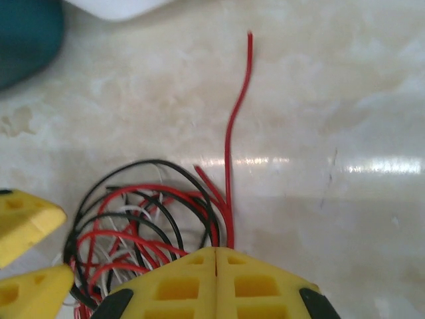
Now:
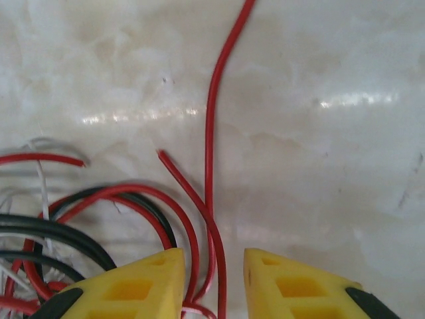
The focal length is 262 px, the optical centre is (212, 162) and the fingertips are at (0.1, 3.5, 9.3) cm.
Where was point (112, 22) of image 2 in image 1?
[169, 92]
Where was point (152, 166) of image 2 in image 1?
[190, 173]
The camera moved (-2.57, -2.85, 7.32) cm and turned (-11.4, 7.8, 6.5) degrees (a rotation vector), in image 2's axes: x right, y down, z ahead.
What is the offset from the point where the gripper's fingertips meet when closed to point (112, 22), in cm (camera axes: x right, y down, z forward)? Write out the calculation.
In image 1: (169, 92)
Lens distortion: small, but the point shifts too little to triangulate reliably
Estimated depth ≈ 9.8 cm
Right of the camera = (x − centre x) × depth / focal length = (112 − 212) × 9.8 / 262 = -3.7 cm
Down from the camera = (y − centre y) × depth / focal length = (22 − 162) × 9.8 / 262 = -5.2 cm
Offset = (right, down, depth) − fingertips = (-3.7, -5.2, 9.8) − (0.1, 3.5, 9.3) = (-3.8, -8.7, 0.5) cm
Between the fingers? no
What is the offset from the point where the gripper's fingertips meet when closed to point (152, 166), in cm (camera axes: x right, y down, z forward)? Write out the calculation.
In image 1: (190, 173)
Lens distortion: small
With the camera's turn undone = (190, 173) rotated by (11.4, -7.8, -6.5) degrees = (151, 125)
Shift in y = 125 − 166 = -41 px
Pixels from centre = 125 − 162 = -37 px
Depth = (focal length × move down − pixels from centre × move ahead) / shift = (262 × (-2.85) − (-37) × 7.32) / (-41) = (-746.7 − (-270.84)) / (-41) = -475.86 / (-41) = 11.6 cm
Right of the camera = (x − centre x) × depth / focal length = (152 − 212) × 11.6 / 262 = -2.7 cm
Down from the camera = (y − centre y) × depth / focal length = (166 − 162) × 11.6 / 262 = 0.2 cm
Offset = (right, down, depth) − fingertips = (-2.7, 0.2, 11.6) − (0.1, 3.5, 9.3) = (-2.8, -3.3, 2.3) cm
Between the fingers? no
